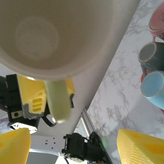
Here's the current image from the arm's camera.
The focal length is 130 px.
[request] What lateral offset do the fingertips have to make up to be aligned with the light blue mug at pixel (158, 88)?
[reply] right: 15.9 cm
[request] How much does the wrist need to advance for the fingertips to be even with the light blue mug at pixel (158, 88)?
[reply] 15.6 cm
